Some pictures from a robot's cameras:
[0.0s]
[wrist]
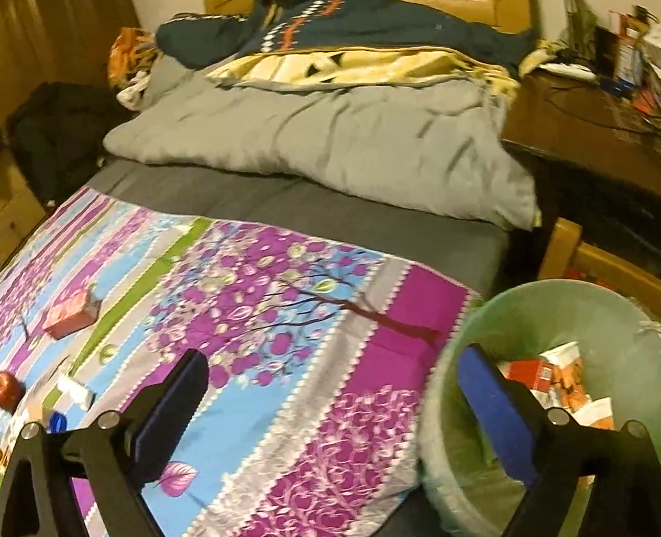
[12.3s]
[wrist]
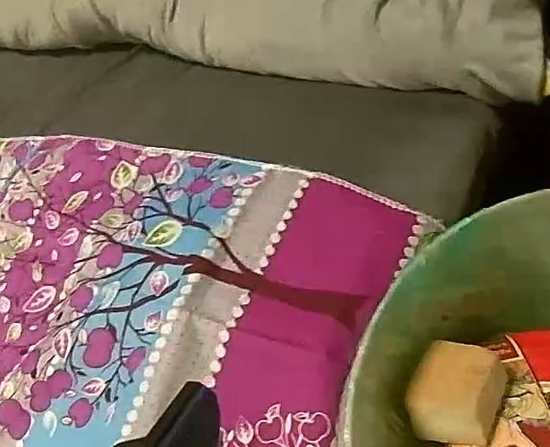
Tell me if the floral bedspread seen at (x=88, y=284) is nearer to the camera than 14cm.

No.

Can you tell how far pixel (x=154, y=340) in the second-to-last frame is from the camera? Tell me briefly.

Depth: 38cm.

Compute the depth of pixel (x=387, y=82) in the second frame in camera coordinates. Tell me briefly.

Depth: 38cm.

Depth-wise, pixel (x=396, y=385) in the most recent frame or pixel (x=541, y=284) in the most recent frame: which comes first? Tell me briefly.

Pixel (x=396, y=385) in the most recent frame sits closer.

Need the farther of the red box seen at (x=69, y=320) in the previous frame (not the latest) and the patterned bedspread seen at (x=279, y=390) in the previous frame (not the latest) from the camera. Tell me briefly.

Looks like the red box.

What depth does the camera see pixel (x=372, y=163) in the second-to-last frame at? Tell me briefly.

The camera is 45cm from pixel (x=372, y=163) in the second-to-last frame.

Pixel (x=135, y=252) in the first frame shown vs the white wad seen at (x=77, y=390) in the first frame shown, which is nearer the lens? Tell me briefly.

The white wad seen at (x=77, y=390) in the first frame shown sits closer.

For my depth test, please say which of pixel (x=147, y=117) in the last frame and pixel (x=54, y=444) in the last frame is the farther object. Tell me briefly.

Pixel (x=147, y=117) in the last frame is further away.

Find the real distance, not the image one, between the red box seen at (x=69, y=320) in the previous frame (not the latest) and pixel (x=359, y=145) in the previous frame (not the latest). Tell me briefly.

It comes to 58cm.

